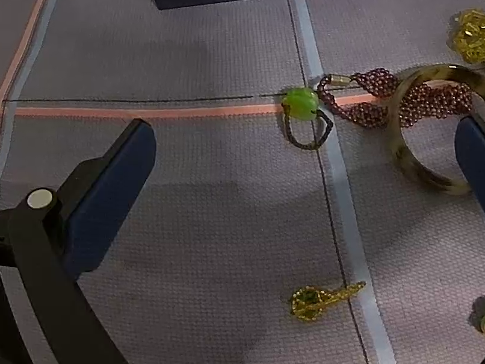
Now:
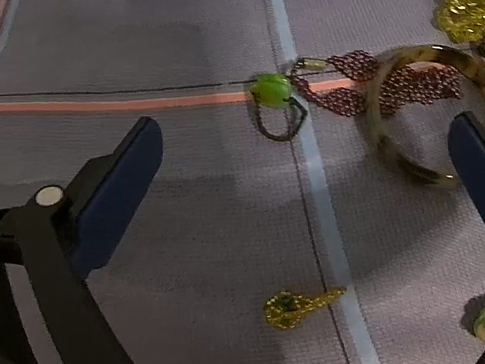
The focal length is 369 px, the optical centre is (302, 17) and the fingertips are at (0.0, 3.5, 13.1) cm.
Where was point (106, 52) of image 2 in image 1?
[141, 63]
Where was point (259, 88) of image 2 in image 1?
[289, 101]
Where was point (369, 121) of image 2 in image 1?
[389, 134]
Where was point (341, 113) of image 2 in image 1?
[363, 125]
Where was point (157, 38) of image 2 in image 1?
[191, 52]
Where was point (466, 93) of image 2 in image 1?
[477, 109]
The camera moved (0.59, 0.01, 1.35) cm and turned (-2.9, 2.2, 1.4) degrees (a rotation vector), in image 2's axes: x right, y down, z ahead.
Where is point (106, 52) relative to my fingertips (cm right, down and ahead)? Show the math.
Same point in image 1: (141, 63)
Lens distortion: too large to triangulate
Estimated depth ≈ 15.9 cm
Right of the camera ≈ -9.4 cm
Down from the camera ≈ 1.7 cm
Offset = (right, down, depth) - fingertips = (-9.4, 1.7, 15.9) - (0.0, 3.5, 13.1) = (-9.4, -1.8, 2.8) cm
Would the fingertips close on that exact spot? no
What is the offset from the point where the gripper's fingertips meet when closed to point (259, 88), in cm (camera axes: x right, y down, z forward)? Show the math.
Same point in image 1: (289, 101)
Lens distortion: small
Corrected for the turn = (289, 101) rotated by (2.9, -2.2, -1.4) degrees = (277, 82)
Shift in x = 277 - 259 = 18 px
Pixels from centre = 277 - 302 = -25 px
Depth = (focal length · move right - pixels from centre · move ahead) / shift = (369 · 0.59 - (-25) · 1.35) / 18 = (217.71 - (-33.75)) / 18 = 251.46 / 18 = 14.0 cm
Right of the camera = (x - centre x) · depth / focal length = (259 - 302) · 14.0 / 369 = -1.6 cm
Down from the camera = (y - centre y) · depth / focal length = (88 - 17) · 14.0 / 369 = 2.7 cm
Offset = (right, down, depth) - fingertips = (-1.6, 2.7, 14.0) - (0.0, 3.5, 13.1) = (-1.6, -0.8, 0.9) cm
Would the fingertips close on that exact spot? maybe
